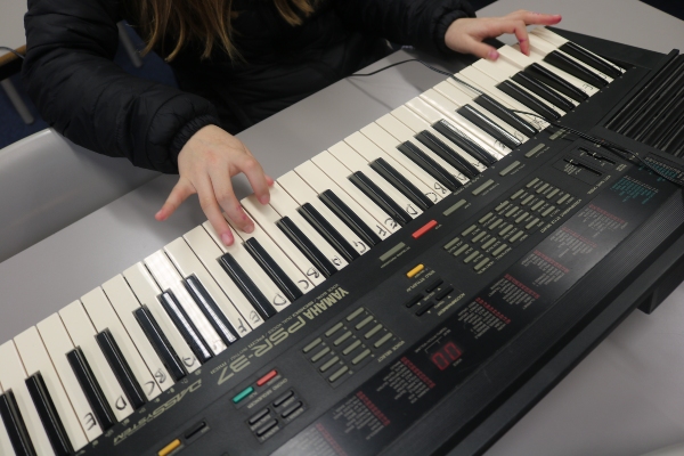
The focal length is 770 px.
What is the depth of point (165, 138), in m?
0.877
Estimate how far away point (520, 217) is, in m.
0.799
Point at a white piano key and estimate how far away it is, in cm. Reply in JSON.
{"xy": [51, 382], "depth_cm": 73.0}
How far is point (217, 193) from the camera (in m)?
0.830
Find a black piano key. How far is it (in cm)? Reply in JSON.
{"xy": [91, 389], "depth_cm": 72.0}
